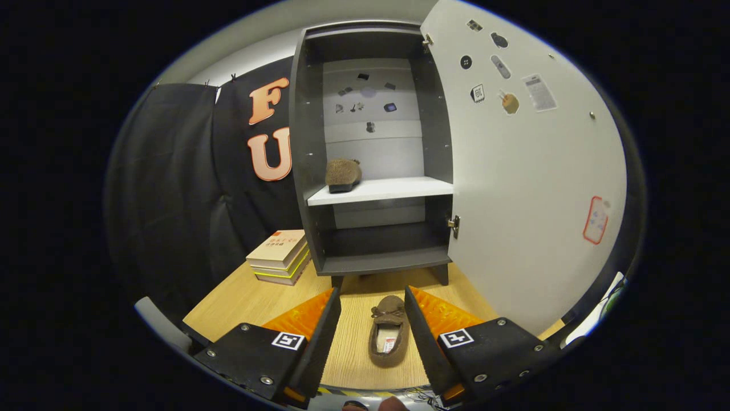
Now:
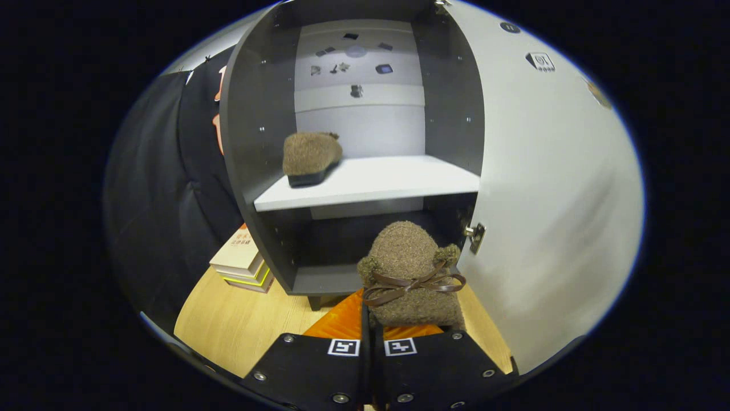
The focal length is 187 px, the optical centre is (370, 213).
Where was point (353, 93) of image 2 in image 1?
[368, 129]
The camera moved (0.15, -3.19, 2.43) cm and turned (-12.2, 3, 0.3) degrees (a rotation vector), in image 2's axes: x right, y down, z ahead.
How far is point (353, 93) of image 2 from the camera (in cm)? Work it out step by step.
Match in image 1: (368, 129)
Lens distortion: too large to triangulate
Depth by eye: about 35.6 cm
